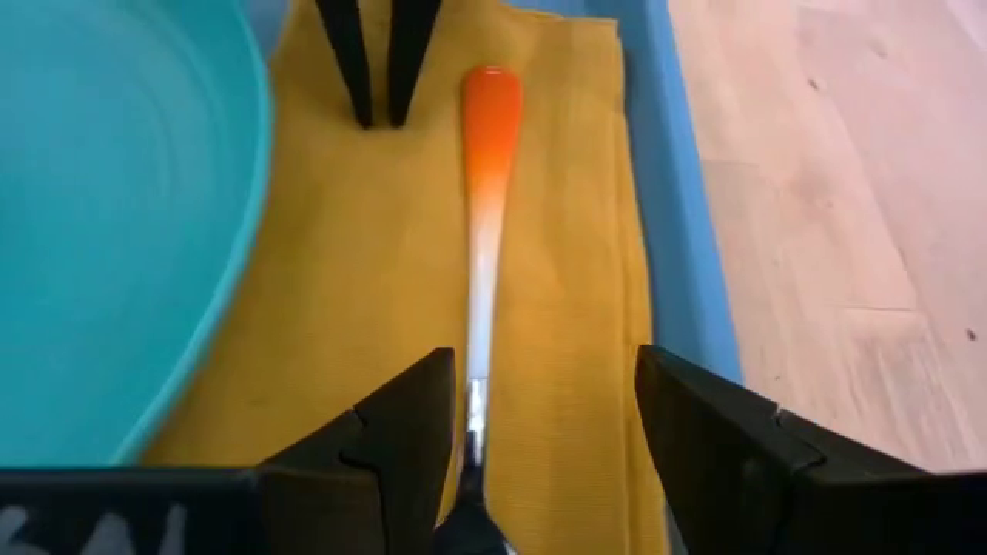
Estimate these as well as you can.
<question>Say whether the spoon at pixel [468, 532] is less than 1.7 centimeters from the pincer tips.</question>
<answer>No.</answer>
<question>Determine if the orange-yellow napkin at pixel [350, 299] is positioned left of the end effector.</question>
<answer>Yes.</answer>
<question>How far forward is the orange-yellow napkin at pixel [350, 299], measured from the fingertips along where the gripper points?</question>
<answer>About 0.023 meters.</answer>
